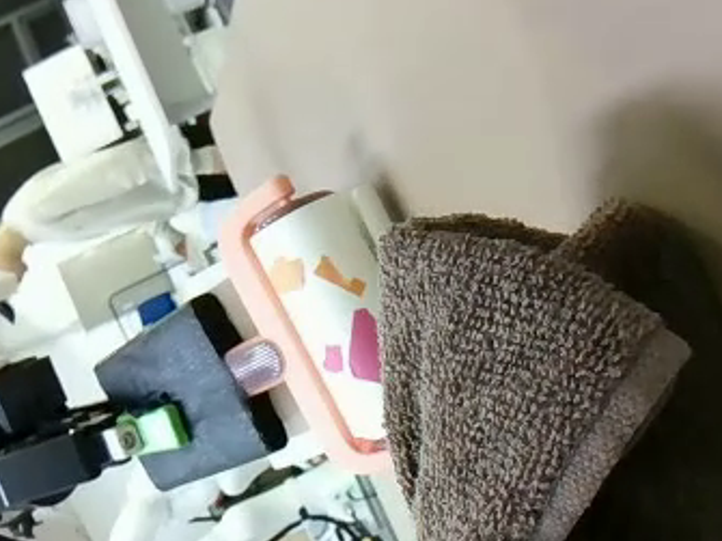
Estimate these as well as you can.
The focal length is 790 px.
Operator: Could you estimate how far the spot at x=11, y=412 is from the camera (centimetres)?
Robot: 41.4 centimetres
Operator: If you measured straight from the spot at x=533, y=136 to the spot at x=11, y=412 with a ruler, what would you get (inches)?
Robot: 13.6 inches
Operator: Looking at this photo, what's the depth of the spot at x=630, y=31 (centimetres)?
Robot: 14.4 centimetres
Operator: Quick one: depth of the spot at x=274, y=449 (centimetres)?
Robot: 35.7 centimetres
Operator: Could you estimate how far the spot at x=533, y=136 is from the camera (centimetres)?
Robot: 19.8 centimetres
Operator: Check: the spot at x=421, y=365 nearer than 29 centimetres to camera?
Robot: Yep
